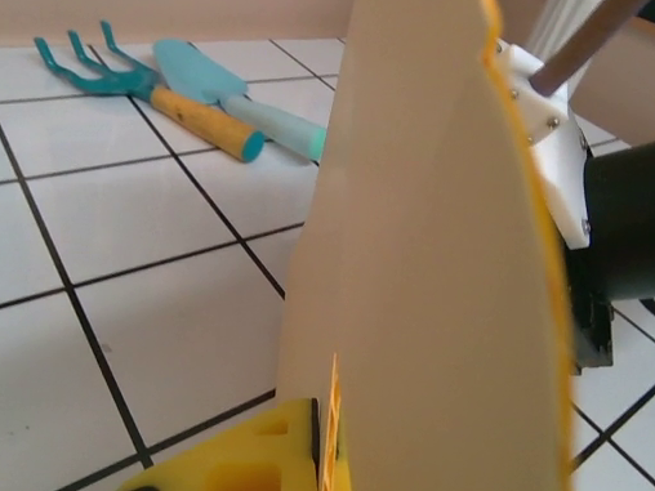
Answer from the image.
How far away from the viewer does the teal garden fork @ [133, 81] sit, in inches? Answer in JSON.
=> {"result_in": 16.5}
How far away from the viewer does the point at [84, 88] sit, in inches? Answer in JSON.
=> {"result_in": 15.6}
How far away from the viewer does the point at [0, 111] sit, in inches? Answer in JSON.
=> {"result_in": 14.1}
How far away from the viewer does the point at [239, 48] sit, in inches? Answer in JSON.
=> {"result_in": 21.3}
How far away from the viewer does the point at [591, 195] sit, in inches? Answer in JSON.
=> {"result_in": 7.2}
